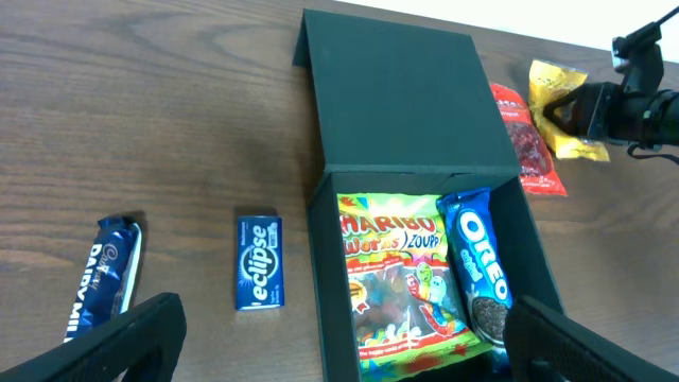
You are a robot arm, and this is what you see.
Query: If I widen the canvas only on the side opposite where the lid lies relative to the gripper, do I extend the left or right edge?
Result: Left.
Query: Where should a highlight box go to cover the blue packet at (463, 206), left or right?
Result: Right.
